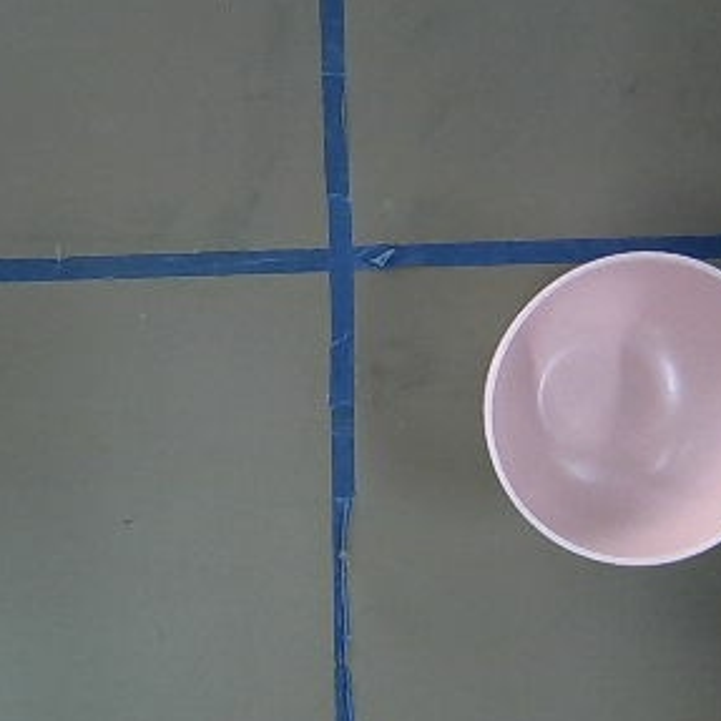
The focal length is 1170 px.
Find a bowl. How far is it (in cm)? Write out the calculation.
Pixel: (644, 375)
Endpoints: (641, 252), (641, 563)
Size in pixels = 563 − 252 = 311 px
Physical size ≈ 12.1 cm
Distance = focal length × physical size / size in pixels = 1170 × 12.1 / 311 = 45.5 cm
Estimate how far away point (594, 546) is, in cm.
45.2
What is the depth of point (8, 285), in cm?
48.7
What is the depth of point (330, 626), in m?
0.502
